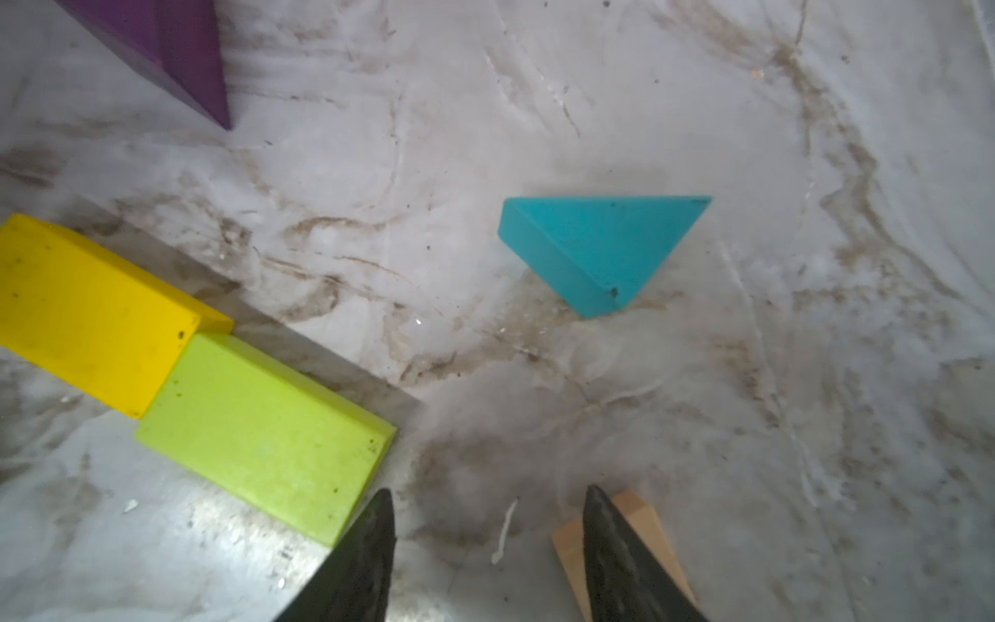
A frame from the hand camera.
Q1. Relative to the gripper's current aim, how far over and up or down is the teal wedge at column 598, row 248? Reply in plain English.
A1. To point right at the teal wedge at column 598, row 248, I need to shift 1.1 inches right and 2.4 inches up.

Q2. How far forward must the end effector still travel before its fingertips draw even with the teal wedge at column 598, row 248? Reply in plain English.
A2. The along-axis distance from the fingertips to the teal wedge at column 598, row 248 works out to 1.1 inches.

